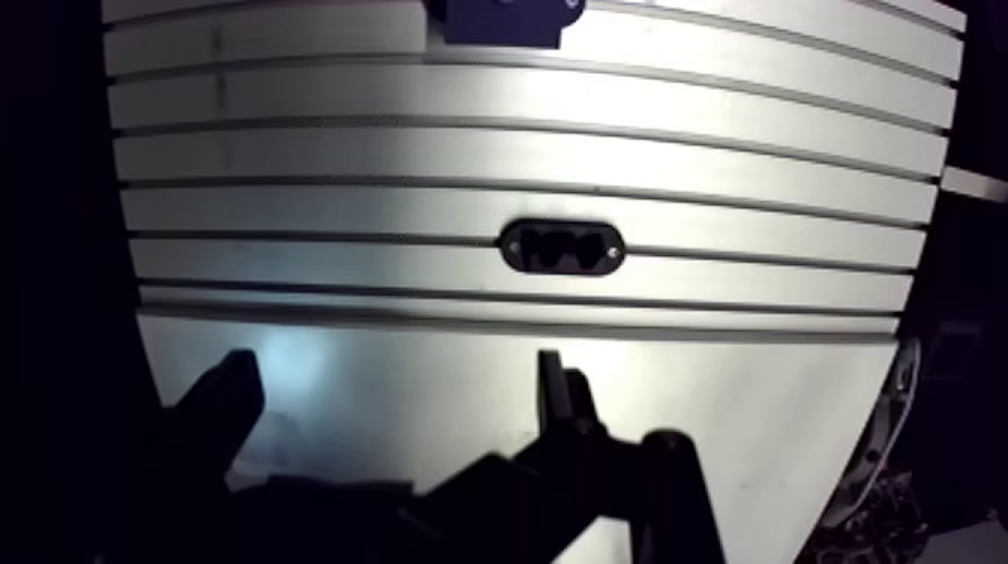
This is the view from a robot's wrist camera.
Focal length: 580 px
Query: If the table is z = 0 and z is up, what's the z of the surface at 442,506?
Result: 38.0 cm
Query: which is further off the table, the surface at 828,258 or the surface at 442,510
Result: the surface at 442,510
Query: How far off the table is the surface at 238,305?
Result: 0.0 cm
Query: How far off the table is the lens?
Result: 45.1 cm
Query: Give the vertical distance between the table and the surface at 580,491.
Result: 35.9 cm
